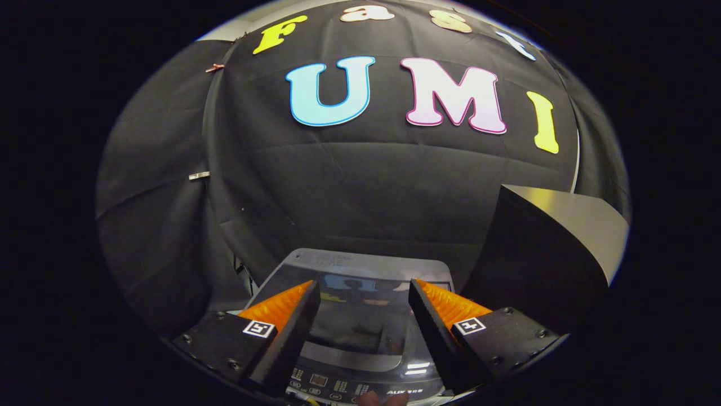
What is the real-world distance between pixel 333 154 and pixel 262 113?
0.37 m

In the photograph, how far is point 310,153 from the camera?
0.59m

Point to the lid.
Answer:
(360,316)

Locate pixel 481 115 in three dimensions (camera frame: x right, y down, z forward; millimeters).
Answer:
(380, -360, 441)

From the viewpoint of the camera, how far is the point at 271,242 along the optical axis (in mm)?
796

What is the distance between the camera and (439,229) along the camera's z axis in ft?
2.06

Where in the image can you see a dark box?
(541,254)

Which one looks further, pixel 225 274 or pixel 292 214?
pixel 225 274

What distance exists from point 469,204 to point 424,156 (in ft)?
0.82

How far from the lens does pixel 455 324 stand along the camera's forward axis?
0.223 feet

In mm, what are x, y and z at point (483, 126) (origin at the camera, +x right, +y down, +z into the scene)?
(384, -319, 456)

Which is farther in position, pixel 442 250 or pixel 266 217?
pixel 266 217

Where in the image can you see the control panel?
(349, 389)

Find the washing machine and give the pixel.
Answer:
(360, 338)

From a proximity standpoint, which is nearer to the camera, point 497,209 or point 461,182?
point 497,209

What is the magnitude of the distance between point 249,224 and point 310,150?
0.53m

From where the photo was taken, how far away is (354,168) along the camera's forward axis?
58.8 cm

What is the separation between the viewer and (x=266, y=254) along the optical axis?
856mm

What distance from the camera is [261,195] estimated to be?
0.69 metres

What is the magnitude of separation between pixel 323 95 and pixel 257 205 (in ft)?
1.92

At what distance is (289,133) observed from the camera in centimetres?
56.4
